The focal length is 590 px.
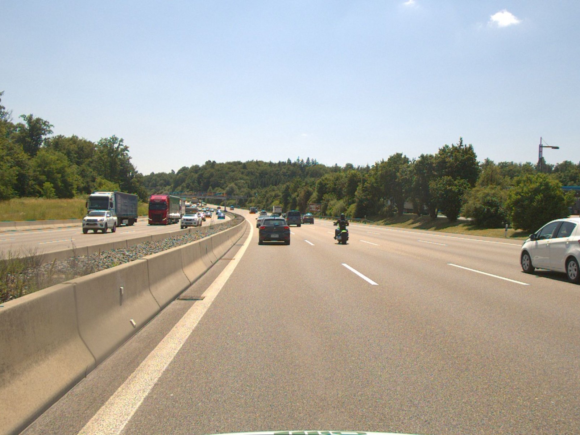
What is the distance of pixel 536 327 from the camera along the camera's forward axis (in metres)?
8.18

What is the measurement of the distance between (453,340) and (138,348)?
12.6ft

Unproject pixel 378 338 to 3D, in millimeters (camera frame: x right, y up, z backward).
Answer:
(1128, -1458, -7427)

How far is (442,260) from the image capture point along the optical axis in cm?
2040

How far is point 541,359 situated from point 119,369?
14.7ft

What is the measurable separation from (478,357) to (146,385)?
11.8 feet

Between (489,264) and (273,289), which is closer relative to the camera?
(273,289)

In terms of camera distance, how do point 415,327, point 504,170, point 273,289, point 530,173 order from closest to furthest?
point 415,327 → point 273,289 → point 530,173 → point 504,170

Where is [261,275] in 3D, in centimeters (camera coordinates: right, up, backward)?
(-75, -144, -1529)

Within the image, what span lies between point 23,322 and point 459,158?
79.3 m

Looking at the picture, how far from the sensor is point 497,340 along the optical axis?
7.35 m

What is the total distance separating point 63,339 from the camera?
5.41 m

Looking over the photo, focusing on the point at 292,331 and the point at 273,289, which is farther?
the point at 273,289

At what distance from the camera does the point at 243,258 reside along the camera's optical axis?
70.4 ft

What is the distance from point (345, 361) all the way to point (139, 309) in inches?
129

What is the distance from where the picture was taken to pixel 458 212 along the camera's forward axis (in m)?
75.9

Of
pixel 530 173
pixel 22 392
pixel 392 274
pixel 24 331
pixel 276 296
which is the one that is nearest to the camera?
pixel 22 392

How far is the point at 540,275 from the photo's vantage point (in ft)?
50.8

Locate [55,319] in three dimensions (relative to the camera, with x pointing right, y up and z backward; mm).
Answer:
(-2106, -872, -5253)

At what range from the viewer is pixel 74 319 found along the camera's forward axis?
5.73 meters

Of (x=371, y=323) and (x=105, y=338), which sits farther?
(x=371, y=323)

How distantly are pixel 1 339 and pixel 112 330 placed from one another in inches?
100

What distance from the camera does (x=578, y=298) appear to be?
11114mm
